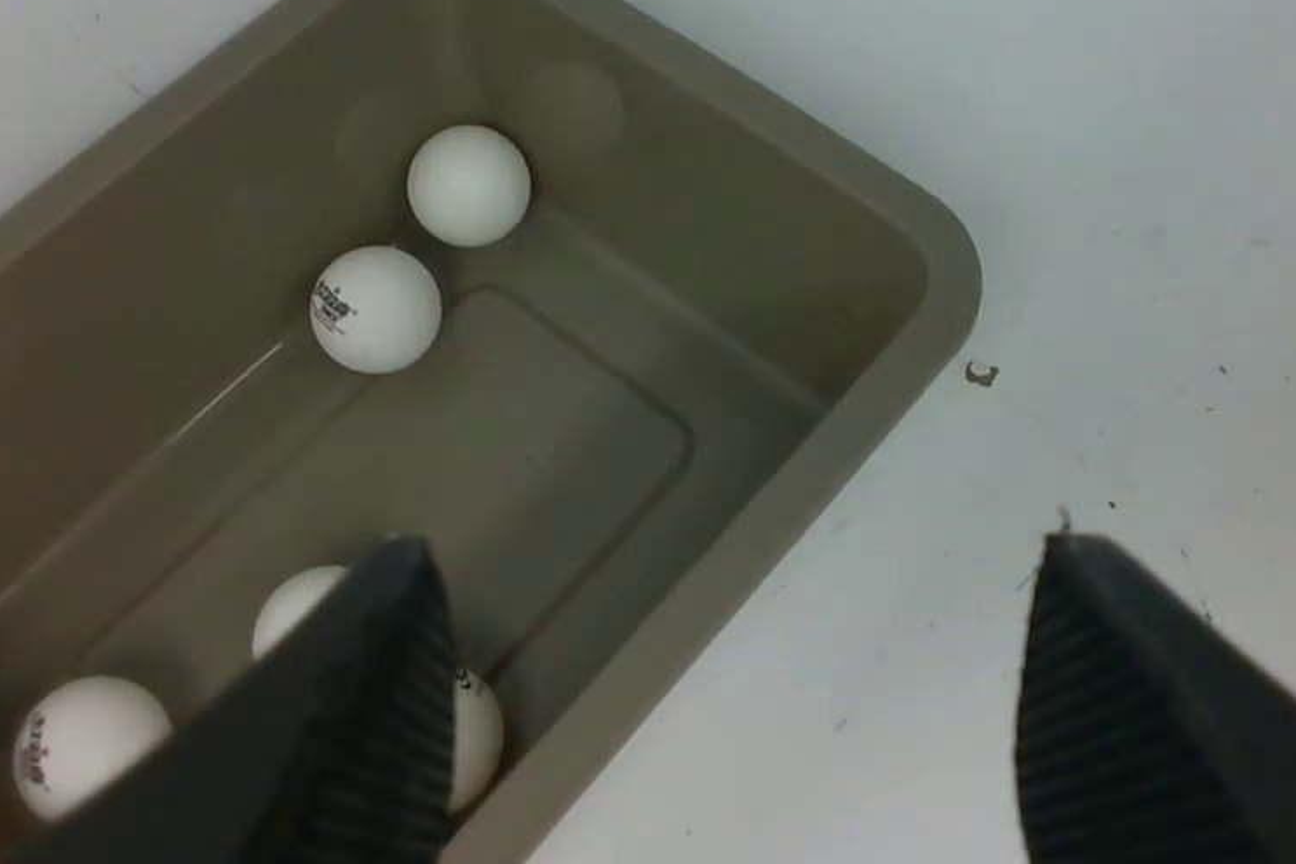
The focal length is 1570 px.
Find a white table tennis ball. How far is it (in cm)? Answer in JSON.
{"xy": [371, 309], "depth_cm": 46.2}
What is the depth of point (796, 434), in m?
0.477
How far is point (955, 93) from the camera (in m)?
0.558
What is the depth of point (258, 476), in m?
0.477
